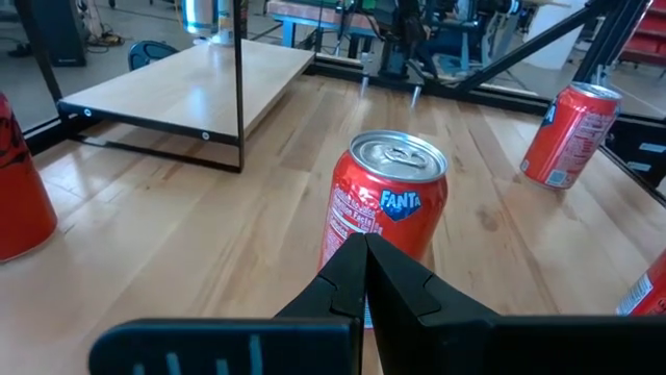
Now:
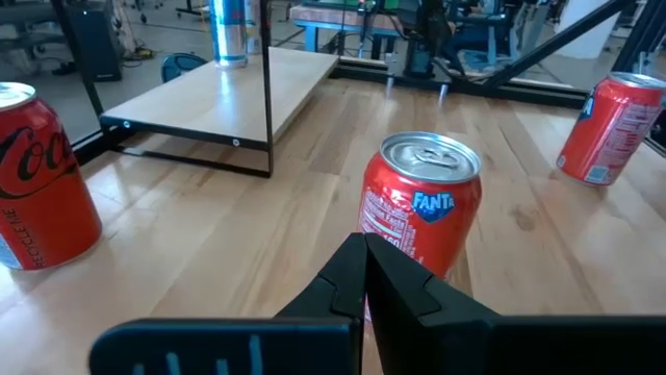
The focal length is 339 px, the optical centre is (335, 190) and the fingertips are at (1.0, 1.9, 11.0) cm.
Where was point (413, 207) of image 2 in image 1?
[380, 205]
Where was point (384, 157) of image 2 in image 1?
[353, 155]
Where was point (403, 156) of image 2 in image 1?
[372, 155]
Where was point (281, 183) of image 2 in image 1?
[251, 179]
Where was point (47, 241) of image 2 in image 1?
out of view
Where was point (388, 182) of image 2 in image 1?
[357, 180]
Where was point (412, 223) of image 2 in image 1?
[378, 221]
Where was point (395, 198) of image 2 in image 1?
[363, 196]
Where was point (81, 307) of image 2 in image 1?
[31, 305]
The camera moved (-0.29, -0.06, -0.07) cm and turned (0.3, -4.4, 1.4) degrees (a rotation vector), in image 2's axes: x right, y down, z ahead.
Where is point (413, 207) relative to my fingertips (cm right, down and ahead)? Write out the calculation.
Match in image 1: (380, 205)
Lens distortion: small
Corrected for the turn = (380, 205) rotated by (-0.3, 4.4, -1.4) degrees = (407, 206)
Parallax in x = 407 - 413 = -6 px, too small to triangulate
Estimated depth ≈ 16.5 cm
Right of the camera = (x - centre x) × depth / focal length = (413 - 335) × 16.5 / 339 = 3.8 cm
Down from the camera = (y - centre y) × depth / focal length = (207 - 190) × 16.5 / 339 = 0.8 cm
From the fingertips = (right, down, depth) - fingertips = (3.8, 0.8, 16.5) - (1.0, 1.9, 11.0) = (2.8, -1.1, 5.5) cm
Would closing now pinch that exact spot? no
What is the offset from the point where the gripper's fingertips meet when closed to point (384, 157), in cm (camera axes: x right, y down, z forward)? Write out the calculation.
Match in image 1: (353, 155)
Lens distortion: small
Corrected for the turn = (353, 155) rotated by (-0.3, 4.4, -1.4) degrees = (378, 156)
Parallax in x = 378 - 384 = -6 px, too small to triangulate
Estimated depth ≈ 17.6 cm
Right of the camera = (x - centre x) × depth / focal length = (384 - 335) × 17.6 / 339 = 2.5 cm
Down from the camera = (y - centre y) × depth / focal length = (157 - 190) × 17.6 / 339 = -1.7 cm
From the fingertips = (right, down, depth) - fingertips = (2.5, -1.7, 17.6) - (1.0, 1.9, 11.0) = (1.5, -3.6, 6.6) cm
Would closing now pinch that exact spot? no
